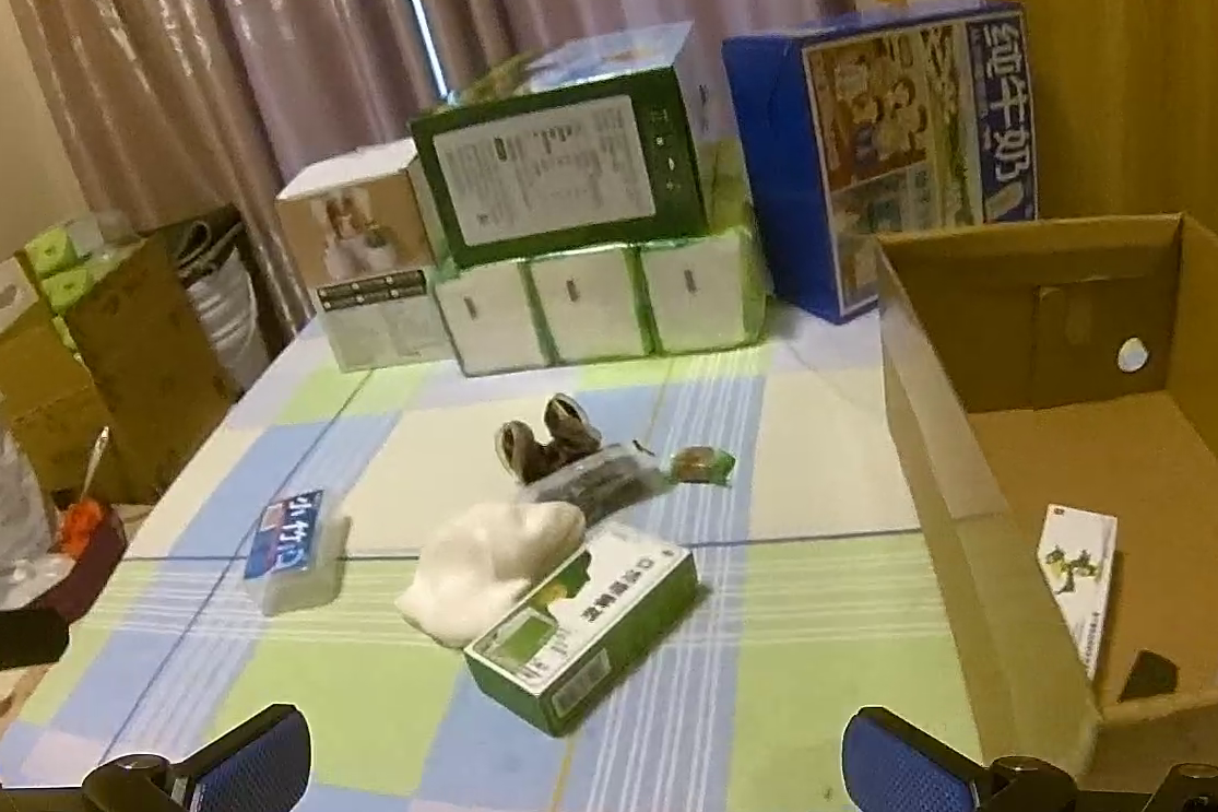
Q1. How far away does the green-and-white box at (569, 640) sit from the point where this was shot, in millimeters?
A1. I'd estimate 385 millimeters.

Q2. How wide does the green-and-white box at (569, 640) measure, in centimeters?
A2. Maybe 6.3 centimeters.

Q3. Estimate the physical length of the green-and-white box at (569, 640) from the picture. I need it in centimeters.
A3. 11.8 centimeters.

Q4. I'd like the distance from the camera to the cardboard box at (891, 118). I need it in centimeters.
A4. Its depth is about 53.5 centimeters.

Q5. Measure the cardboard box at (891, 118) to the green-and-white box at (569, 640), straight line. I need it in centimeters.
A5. Roughly 45.9 centimeters.

